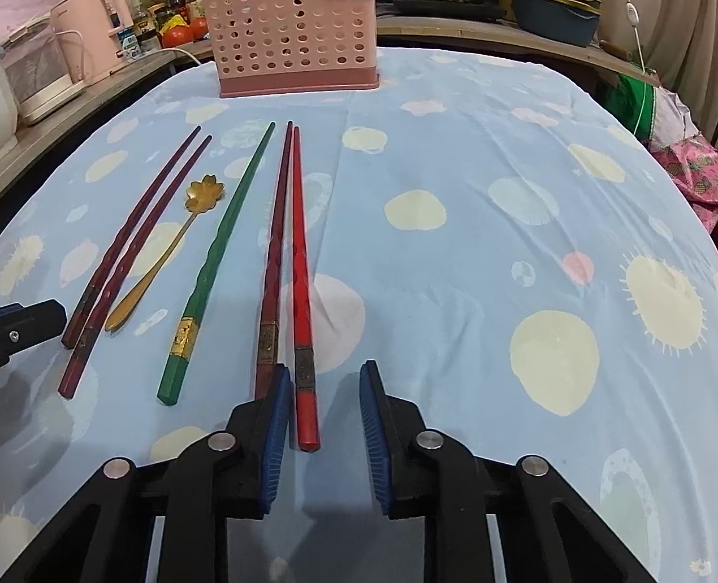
please estimate depth for pixel <109, 177>
(Unit: centimeters) A rough figure will do. Say it as you would aloud.
=> Twenty-five centimetres
please estimate depth for the red chopstick located at <300, 270>
(Unit: centimeters) A rough figure will do. Say it as you would aloud.
=> Sixteen centimetres
please estimate depth for the basket located at <290, 30>
(Unit: centimeters) A rough figure will do. Say it as you would aloud.
=> Twenty-eight centimetres
